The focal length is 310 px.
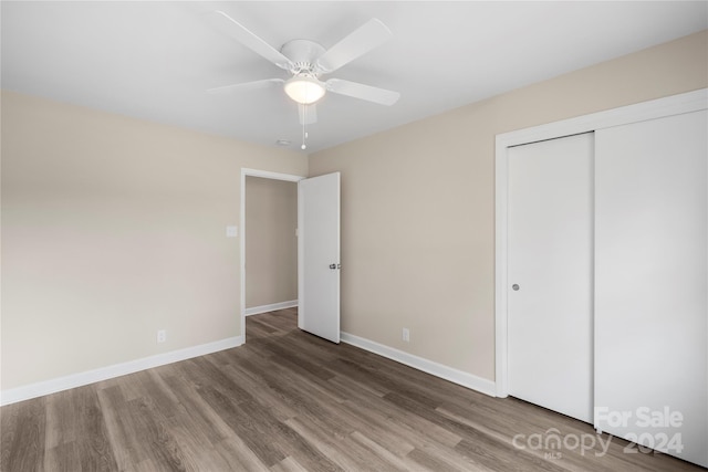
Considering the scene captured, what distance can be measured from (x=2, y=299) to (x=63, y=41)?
2.01m

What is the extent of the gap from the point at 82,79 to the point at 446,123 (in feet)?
9.46

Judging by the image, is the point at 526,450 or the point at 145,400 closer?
the point at 526,450

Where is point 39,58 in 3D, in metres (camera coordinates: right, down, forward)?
(-2.00, -1.13, 1.97)

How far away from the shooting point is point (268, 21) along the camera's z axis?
1.62m

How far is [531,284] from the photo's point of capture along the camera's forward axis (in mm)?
2398

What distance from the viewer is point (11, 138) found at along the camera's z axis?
8.01 ft

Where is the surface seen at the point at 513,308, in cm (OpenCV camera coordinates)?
(128, 59, 249)

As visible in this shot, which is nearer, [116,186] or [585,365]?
[585,365]

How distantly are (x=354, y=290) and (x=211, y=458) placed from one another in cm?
221

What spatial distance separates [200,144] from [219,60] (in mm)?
1671

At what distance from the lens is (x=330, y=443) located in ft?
6.48

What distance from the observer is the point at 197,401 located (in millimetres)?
2475

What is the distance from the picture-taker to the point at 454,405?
2418 mm

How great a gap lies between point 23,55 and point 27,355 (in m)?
2.24

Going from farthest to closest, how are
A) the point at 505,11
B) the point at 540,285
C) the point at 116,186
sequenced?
the point at 116,186 > the point at 540,285 > the point at 505,11

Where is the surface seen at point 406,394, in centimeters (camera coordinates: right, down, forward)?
(44, 132, 260)

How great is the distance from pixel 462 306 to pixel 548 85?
185cm

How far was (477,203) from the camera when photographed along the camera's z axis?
266 centimetres

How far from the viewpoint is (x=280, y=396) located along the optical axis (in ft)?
8.37

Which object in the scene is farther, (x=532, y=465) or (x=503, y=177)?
(x=503, y=177)

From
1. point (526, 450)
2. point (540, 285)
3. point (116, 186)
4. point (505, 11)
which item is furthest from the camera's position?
point (116, 186)

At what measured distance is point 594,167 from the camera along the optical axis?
2100 millimetres
